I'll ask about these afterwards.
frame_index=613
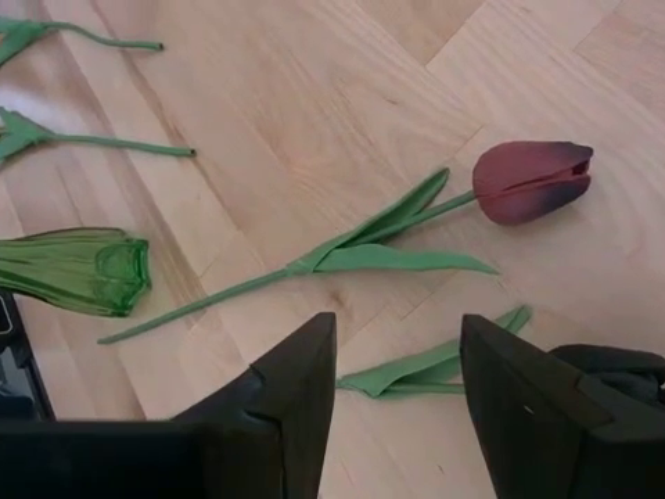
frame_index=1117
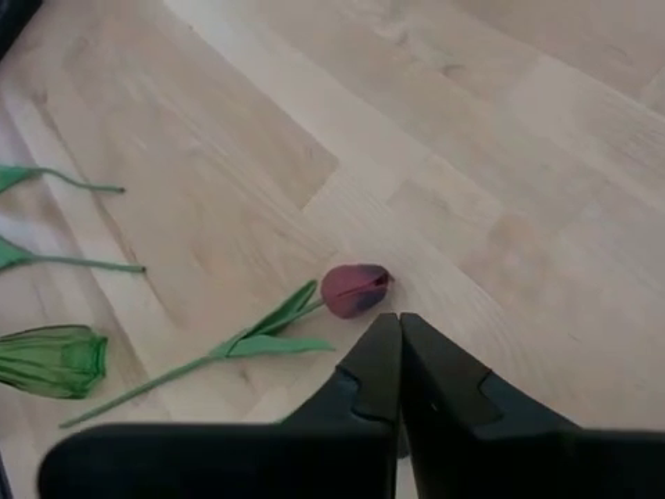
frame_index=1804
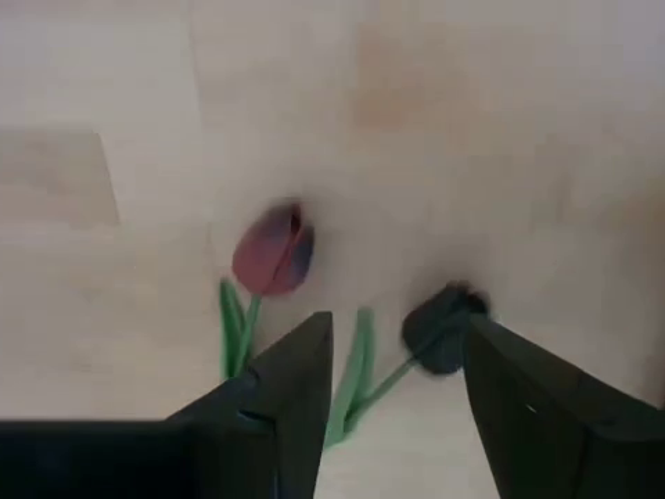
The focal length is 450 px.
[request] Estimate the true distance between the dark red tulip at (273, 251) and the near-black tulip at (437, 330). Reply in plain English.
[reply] The Euclidean distance from the dark red tulip at (273, 251) to the near-black tulip at (437, 330) measures 8.3 cm.
